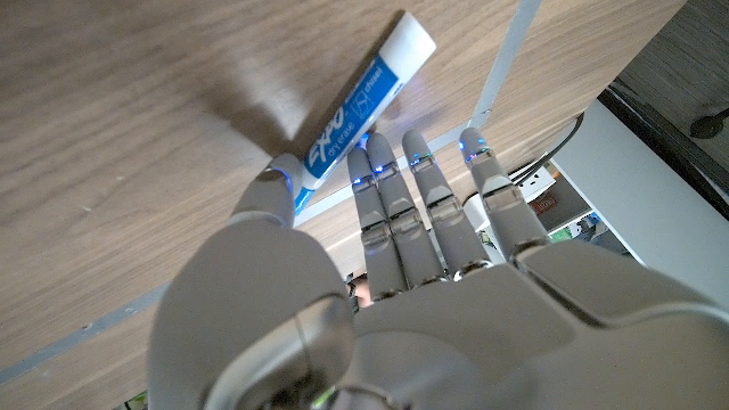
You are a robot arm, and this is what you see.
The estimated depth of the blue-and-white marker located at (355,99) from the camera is 12.1 centimetres.
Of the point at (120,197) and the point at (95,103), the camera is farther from the point at (120,197).
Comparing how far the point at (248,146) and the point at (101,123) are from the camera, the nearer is the point at (101,123).
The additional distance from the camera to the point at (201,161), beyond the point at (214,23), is 3.8 centimetres.
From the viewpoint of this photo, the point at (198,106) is 9.7 centimetres away.
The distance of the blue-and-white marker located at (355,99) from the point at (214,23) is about 6.1 centimetres.
